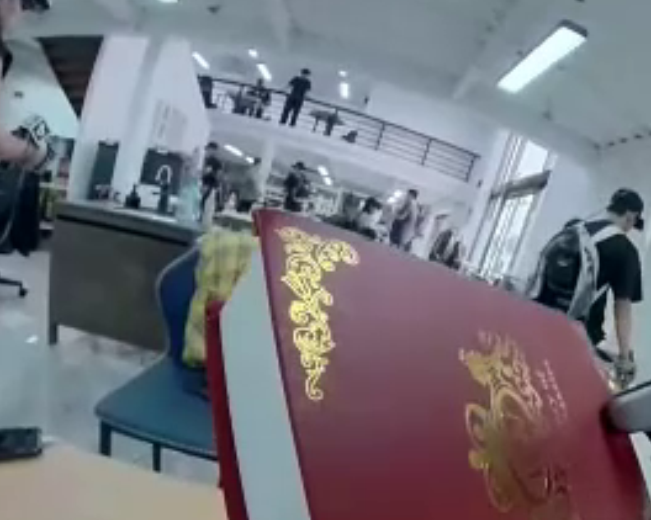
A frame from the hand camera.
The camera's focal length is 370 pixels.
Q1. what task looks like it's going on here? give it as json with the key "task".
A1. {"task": "picking up or moving a red book"}

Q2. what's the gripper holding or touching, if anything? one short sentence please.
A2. it seems to be holding a dark red book with gold decoration on the cover.

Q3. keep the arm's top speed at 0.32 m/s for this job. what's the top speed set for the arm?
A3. 0.32 m/s

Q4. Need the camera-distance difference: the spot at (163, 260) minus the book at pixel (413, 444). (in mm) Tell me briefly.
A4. 1677 mm farther.

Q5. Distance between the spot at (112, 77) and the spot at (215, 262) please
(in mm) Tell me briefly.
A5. Around 4889 mm.

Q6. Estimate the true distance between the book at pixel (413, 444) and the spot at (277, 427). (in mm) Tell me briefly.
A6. It comes to 34 mm.

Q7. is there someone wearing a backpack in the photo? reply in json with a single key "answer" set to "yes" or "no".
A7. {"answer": "yes"}

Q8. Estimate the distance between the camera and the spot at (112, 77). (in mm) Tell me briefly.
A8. Roughly 4598 mm.

